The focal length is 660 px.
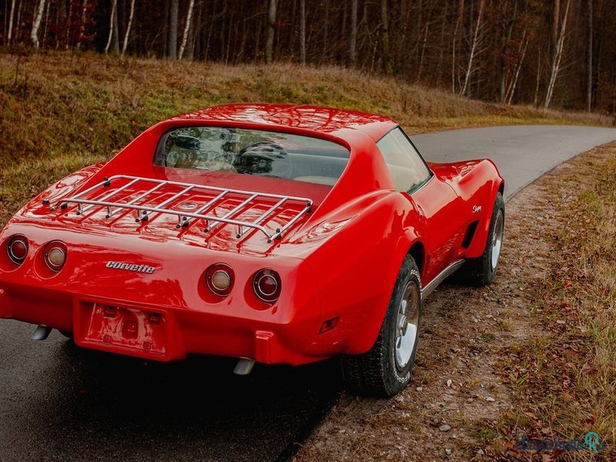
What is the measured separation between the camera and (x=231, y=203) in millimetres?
3332

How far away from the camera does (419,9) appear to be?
34062 millimetres

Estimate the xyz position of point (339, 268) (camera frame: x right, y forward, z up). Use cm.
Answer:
(13, 285, -16)

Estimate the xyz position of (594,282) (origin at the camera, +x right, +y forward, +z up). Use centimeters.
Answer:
(226, 523, -40)

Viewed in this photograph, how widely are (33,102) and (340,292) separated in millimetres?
10791

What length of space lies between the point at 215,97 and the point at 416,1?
2475cm

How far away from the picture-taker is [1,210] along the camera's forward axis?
22.8 ft

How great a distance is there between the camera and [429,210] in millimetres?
3953

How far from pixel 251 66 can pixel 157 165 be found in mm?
16521

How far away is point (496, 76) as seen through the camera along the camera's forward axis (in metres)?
47.9

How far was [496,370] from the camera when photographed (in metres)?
3.78

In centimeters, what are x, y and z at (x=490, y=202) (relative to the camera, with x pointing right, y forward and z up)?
(139, 504, 21)

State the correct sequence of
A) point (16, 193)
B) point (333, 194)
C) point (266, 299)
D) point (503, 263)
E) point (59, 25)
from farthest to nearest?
point (59, 25) → point (16, 193) → point (503, 263) → point (333, 194) → point (266, 299)

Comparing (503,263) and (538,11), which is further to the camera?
(538,11)

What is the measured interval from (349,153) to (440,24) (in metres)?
41.0

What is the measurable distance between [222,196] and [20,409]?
141 cm

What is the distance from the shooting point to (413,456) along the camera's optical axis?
288 cm

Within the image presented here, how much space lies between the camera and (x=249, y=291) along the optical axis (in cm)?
268

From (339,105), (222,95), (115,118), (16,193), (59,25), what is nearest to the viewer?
(16,193)

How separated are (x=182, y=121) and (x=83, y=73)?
11.5m

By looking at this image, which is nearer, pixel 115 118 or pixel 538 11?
pixel 115 118

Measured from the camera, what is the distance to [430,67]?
43500 mm

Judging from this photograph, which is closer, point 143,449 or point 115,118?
point 143,449
